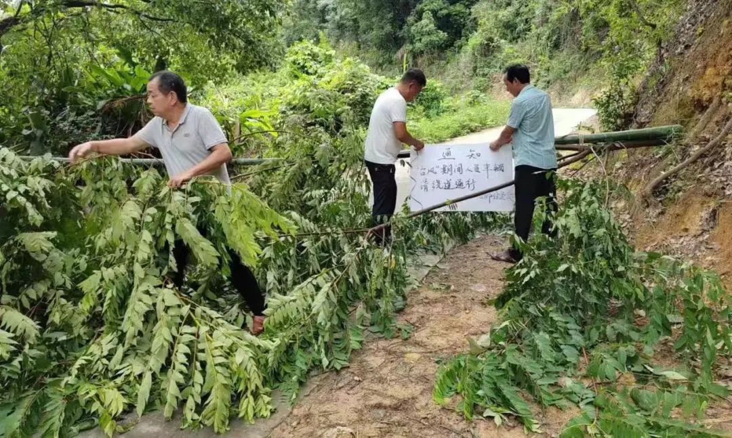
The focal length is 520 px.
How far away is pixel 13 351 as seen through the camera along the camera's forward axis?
2.51m

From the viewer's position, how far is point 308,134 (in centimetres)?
437

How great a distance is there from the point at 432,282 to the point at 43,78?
18.4 ft

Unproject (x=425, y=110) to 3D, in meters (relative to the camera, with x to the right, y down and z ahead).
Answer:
(2.09, -3.81, 18.28)

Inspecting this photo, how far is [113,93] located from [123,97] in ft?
0.72

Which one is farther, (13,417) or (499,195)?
(499,195)

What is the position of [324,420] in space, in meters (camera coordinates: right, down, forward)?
(-0.19, 0.92, 2.38)

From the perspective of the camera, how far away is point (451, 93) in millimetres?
24109

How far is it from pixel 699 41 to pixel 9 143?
701 centimetres

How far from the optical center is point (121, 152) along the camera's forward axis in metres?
3.15

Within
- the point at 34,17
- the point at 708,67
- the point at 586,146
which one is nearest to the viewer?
the point at 586,146

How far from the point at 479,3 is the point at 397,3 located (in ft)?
15.2

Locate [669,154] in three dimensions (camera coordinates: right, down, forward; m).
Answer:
(2.35, -0.50, 4.03)

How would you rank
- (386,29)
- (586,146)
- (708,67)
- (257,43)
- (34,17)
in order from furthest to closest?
(386,29)
(257,43)
(34,17)
(708,67)
(586,146)

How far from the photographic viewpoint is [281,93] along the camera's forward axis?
592 inches

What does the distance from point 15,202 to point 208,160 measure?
980 millimetres

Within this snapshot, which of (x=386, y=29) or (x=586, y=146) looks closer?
(x=586, y=146)

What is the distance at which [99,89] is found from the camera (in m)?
6.60

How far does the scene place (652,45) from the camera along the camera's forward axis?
6.36 metres

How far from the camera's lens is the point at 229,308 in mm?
3346

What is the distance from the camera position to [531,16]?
2177 cm

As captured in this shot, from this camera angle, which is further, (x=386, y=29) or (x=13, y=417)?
(x=386, y=29)

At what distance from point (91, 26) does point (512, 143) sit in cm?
613
